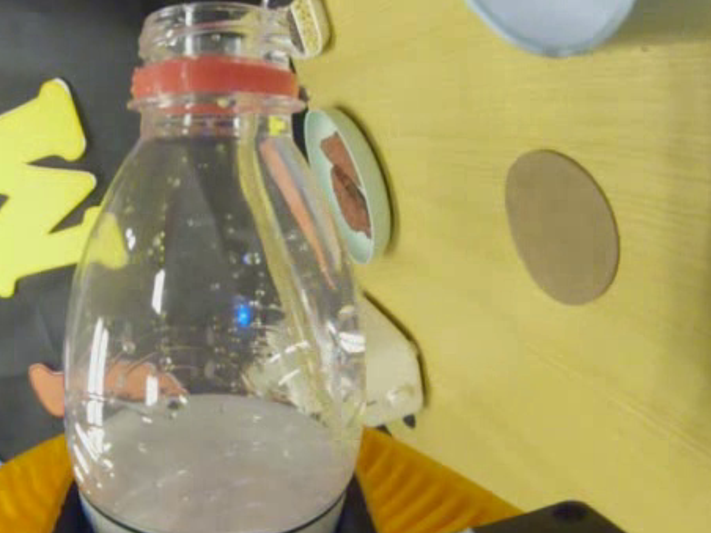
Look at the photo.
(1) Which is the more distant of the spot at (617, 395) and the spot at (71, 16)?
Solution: the spot at (71, 16)
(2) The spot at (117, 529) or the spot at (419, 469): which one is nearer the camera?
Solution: the spot at (117, 529)
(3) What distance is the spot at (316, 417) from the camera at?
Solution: 9.1 centimeters
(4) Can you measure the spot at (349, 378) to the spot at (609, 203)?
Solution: 20.0 centimeters
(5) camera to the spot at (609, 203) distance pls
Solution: 23.8 centimeters
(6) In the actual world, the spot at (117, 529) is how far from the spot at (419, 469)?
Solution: 6.9 centimeters
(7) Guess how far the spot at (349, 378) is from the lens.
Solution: 9.7 centimeters
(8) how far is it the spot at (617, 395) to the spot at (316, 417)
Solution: 25.8 centimeters
